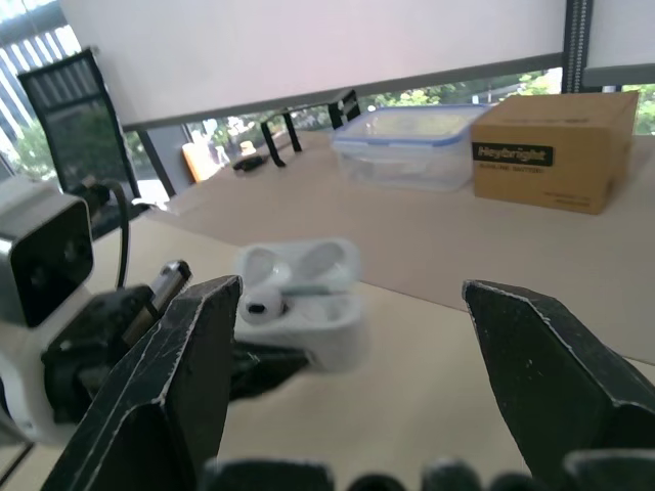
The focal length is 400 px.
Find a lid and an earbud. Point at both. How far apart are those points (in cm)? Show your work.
Lid: pixel (325, 265), depth ≈ 16.7 cm
Earbud: pixel (260, 304), depth ≈ 15.7 cm
Difference in the image plane ≈ 3.0 cm
Depth difference = 16.7 − 15.7 = 1.0 cm
Straight-line distance = √(difference in the image plane² + depth difference²) = √(3.0² + 1.0²) = 3.2 cm
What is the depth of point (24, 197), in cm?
15.2
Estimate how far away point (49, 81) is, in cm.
123.3
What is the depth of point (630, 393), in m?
0.057
